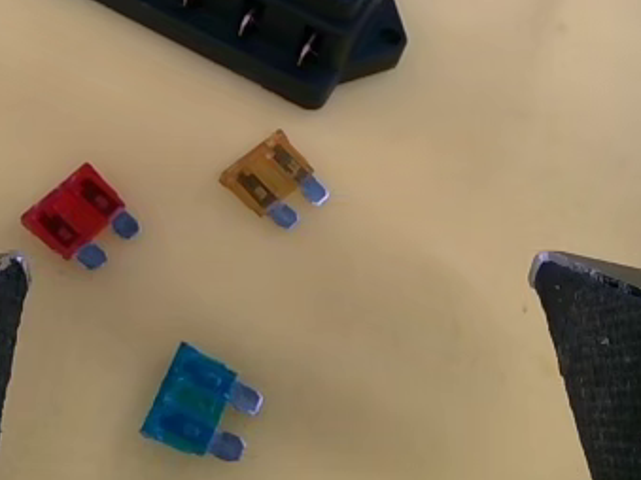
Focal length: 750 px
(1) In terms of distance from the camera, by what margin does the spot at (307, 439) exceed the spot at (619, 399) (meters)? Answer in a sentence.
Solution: The depth of the spot at (307, 439) minus the depth of the spot at (619, 399) comes out to 0.051 meters.
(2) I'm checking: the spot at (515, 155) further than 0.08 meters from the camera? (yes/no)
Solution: yes
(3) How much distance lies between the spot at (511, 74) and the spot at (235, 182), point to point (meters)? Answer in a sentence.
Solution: The spot at (511, 74) and the spot at (235, 182) sit about 0.082 meters from each other.
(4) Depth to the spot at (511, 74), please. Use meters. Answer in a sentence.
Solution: The spot at (511, 74) is at a depth of 0.199 meters.
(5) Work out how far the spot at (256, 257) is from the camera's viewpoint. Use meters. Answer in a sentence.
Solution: In camera coordinates, the spot at (256, 257) has a depth of 0.158 meters.
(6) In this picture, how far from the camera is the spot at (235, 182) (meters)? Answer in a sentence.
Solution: Seen from the camera, the spot at (235, 182) lies at a depth of 0.161 meters.
